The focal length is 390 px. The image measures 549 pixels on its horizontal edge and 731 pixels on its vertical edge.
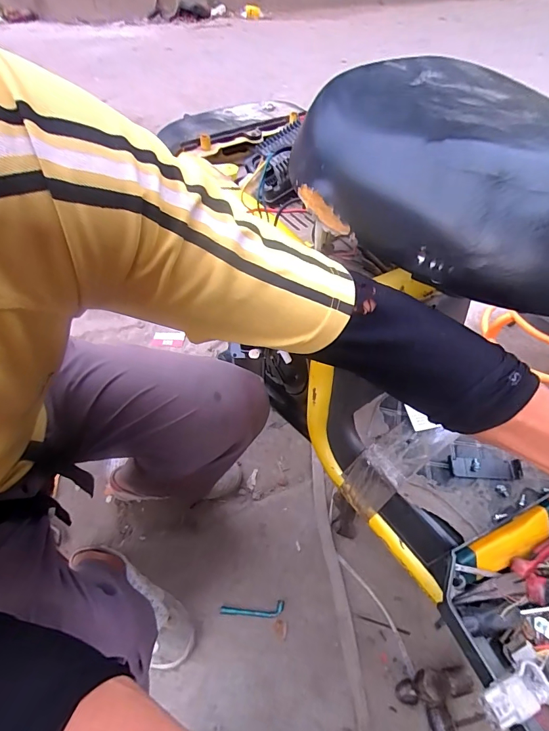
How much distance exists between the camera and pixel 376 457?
0.519m

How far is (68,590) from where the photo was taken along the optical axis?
383mm

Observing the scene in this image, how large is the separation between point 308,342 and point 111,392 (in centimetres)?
32.4

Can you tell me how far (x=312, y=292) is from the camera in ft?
0.898

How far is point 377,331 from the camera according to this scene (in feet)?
0.981

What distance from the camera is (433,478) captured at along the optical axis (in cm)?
48.9

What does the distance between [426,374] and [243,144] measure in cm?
49.0

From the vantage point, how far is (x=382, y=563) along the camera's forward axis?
77.5 centimetres

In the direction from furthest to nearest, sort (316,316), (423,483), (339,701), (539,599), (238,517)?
(238,517) → (339,701) → (423,483) → (539,599) → (316,316)

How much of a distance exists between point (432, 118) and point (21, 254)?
0.320 meters

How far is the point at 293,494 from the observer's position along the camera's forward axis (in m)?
0.851

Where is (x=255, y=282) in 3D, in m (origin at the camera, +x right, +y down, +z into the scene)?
(-0.012, -0.054, 0.252)

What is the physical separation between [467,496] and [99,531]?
0.704 m

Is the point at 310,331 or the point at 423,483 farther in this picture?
the point at 423,483

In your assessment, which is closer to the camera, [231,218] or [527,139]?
[231,218]

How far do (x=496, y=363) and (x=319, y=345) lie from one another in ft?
0.452

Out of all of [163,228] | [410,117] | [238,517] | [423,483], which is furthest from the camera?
[238,517]

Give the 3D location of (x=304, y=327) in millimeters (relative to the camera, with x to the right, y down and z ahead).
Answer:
(22, -27, 281)

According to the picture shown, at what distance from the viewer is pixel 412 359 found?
0.305 m

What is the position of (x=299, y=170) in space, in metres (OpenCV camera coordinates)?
(0.022, -0.174, 0.346)

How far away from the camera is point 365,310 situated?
0.972ft

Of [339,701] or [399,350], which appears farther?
[339,701]

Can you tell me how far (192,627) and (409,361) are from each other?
64.0cm
